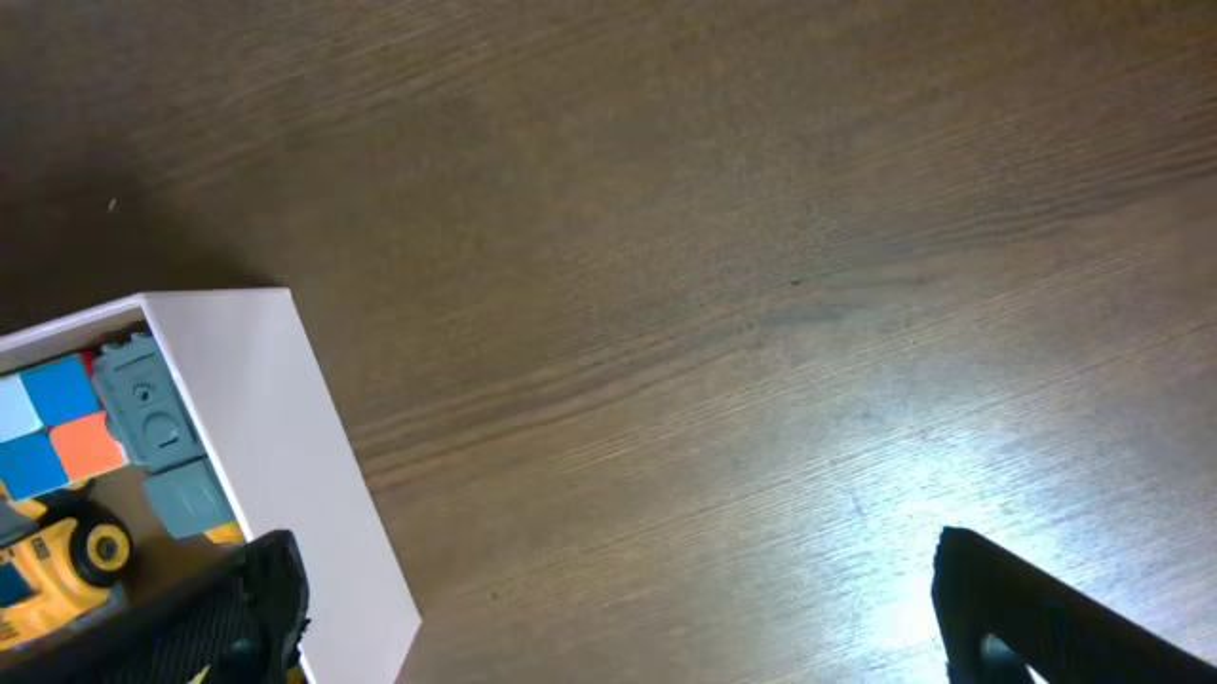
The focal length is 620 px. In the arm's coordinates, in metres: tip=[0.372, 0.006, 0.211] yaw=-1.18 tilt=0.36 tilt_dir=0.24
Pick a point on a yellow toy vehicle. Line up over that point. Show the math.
Yellow toy vehicle: at (65, 561)
Where the gripper would land: (580, 375)
Error right in the picture ~ -0.231 m
Error up in the picture ~ -0.080 m
Picture right, in the arm's axes = (cos(yaw), sin(yaw)) = (cos(-1.18), sin(-1.18)) = (0.381, -0.925)
Picture up, in the arm's axes = (-sin(yaw), cos(yaw)) = (0.925, 0.381)
Move = error right * picture right + error up * picture up = -0.231 * (0.381, -0.925) + (-0.080) * (0.925, 0.381) = (-0.162, 0.183) m
Goal = tip + move = (0.372, 0.006) + (-0.162, 0.183) = (0.210, 0.189) m
Distance to move = sqrt((-0.162)**2 + 0.183**2) = 0.244 m
Lined up to begin with (within 0.02 m)? 0.244 >= 0.02, so no
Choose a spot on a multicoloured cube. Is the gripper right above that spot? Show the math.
Multicoloured cube: at (61, 449)
Where the gripper would land: (580, 375)
Error right in the picture ~ -0.217 m
Error up in the picture ~ -0.024 m
Picture right, in the arm's axes = (cos(yaw), sin(yaw)) = (cos(-1.18), sin(-1.18)) = (0.381, -0.925)
Picture up, in the arm's axes = (-sin(yaw), cos(yaw)) = (0.925, 0.381)
Move = error right * picture right + error up * picture up = -0.217 * (0.381, -0.925) + (-0.024) * (0.925, 0.381) = (-0.105, 0.192) m
Goal = tip + move = (0.372, 0.006) + (-0.105, 0.192) = (0.267, 0.198) m
Distance to move = sqrt((-0.105)**2 + 0.192**2) = 0.219 m
Lined up (within 0.02 m)? 0.219 >= 0.02, so no
